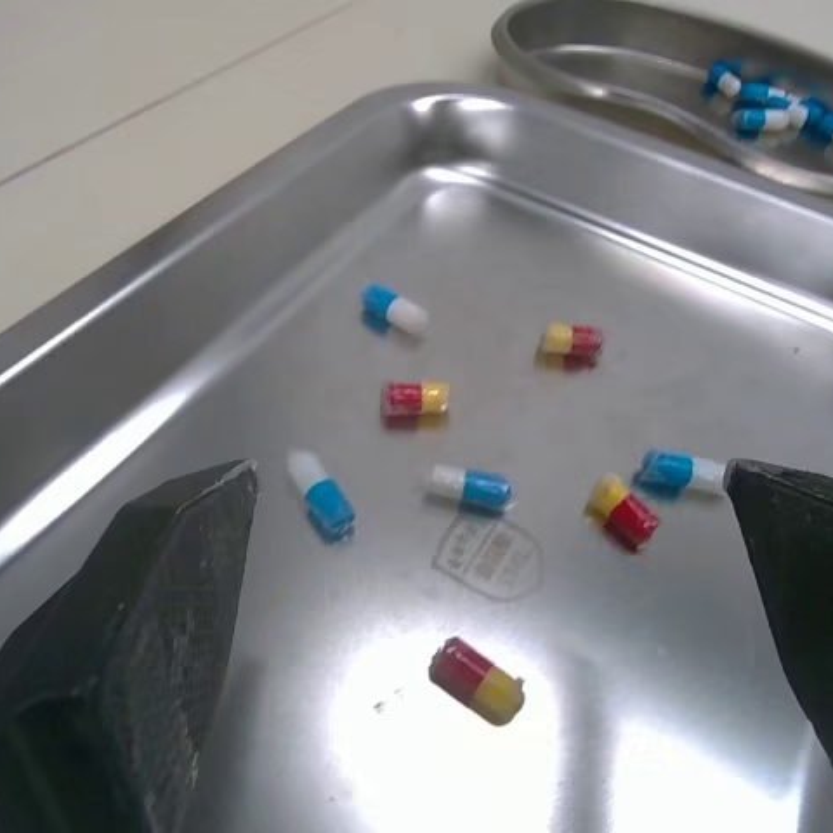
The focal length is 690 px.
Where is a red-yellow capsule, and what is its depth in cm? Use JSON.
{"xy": [476, 675], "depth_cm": 12.8}
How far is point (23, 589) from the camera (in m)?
0.13
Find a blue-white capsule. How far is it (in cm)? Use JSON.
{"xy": [318, 491], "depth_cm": 14.8}
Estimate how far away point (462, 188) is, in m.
0.24
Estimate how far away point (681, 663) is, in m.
0.14
